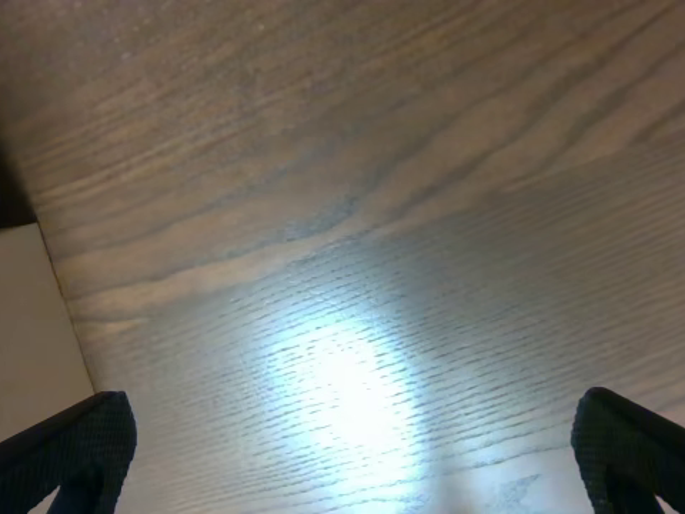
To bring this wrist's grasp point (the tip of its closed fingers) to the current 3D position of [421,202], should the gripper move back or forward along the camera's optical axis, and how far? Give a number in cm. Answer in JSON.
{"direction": "forward", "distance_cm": 15.2}

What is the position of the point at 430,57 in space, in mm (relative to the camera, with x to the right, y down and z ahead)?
(43, -98, 226)

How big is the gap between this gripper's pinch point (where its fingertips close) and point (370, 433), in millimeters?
210

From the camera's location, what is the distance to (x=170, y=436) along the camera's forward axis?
0.990ft

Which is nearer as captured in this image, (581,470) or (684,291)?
(581,470)

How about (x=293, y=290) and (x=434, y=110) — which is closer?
(x=434, y=110)

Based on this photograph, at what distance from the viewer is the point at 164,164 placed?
251 mm

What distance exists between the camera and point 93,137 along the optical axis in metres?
0.250

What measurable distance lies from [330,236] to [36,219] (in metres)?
0.169

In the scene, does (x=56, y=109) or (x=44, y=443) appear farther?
(x=56, y=109)

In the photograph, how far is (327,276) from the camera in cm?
26.2

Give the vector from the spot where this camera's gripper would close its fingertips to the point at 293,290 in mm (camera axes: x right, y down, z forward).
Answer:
(-30, -15, 172)

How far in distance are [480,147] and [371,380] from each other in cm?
14.7

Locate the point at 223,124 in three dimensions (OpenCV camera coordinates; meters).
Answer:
(-0.062, -0.069, 0.243)

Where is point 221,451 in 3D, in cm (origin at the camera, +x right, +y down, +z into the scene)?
(-7.8, 12.7, 30.2)

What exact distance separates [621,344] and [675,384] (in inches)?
1.71

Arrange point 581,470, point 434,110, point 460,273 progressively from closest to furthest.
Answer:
point 581,470 < point 434,110 < point 460,273

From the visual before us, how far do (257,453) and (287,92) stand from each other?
0.223 metres

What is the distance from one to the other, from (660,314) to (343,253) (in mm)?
181

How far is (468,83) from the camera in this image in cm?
22.8

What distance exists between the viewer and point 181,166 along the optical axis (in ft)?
0.822

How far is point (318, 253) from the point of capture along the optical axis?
259mm

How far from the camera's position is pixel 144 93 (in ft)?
0.791

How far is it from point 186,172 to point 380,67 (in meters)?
0.116

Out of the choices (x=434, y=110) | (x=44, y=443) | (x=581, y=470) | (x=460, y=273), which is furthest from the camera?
(x=460, y=273)

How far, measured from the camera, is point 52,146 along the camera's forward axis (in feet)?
0.829

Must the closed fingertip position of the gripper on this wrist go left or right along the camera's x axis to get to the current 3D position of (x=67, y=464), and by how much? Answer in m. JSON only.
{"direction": "left", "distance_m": 0.047}
